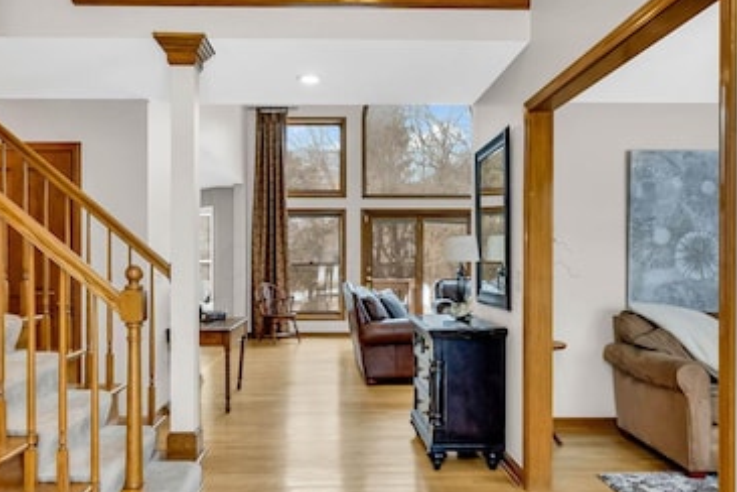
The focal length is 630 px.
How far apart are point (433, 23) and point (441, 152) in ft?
21.8

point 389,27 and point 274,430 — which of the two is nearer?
point 389,27

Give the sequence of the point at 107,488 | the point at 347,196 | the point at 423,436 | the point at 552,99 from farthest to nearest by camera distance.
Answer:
the point at 347,196
the point at 423,436
the point at 552,99
the point at 107,488

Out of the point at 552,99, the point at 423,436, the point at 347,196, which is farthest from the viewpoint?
the point at 347,196

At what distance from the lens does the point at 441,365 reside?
3712 millimetres

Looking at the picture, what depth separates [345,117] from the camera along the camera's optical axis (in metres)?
9.87

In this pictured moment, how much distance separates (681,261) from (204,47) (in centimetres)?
352

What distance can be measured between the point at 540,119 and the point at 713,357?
1.86 m

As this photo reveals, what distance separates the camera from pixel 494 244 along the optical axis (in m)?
3.99

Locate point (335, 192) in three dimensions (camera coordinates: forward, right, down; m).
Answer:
(9.85, -0.52, -0.82)

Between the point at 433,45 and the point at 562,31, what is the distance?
72cm

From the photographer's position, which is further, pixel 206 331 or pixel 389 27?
pixel 206 331

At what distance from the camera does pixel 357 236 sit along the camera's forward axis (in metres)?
9.86

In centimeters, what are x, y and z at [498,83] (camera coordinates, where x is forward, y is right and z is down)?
(401, 81, -101)

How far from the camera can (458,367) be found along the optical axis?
3.72 meters

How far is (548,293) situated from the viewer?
3390 millimetres

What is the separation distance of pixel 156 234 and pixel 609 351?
3382 mm

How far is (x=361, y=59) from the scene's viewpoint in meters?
3.61

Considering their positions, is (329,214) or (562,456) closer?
(562,456)

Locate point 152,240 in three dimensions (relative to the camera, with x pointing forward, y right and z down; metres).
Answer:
(4.71, -1.63, -0.04)

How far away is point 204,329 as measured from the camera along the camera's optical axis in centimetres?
451

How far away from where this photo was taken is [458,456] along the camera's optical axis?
12.8ft

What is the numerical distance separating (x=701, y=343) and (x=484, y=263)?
4.62ft
